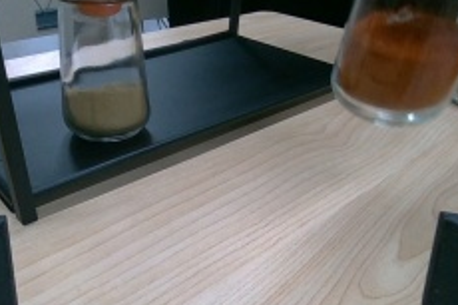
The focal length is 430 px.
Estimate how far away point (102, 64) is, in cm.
31.2
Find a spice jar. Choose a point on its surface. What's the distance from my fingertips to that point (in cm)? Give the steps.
Where the fingertips would meet: at (210, 232), depth ≈ 11.4 cm
Spice jar: at (100, 48), depth ≈ 30.6 cm
Forward = object depth - fingertip depth = 30.6 - 11.4 = 19.2 cm
Right of the fingertips ≈ -6.1 cm
Down from the fingertips ≈ -11.7 cm
Distance = √(forward² + right² + down²) = √(19.2² + (-6.1)² + (-11.7)²) = 23.3 cm
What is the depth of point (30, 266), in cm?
26.0
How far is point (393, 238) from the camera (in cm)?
29.4
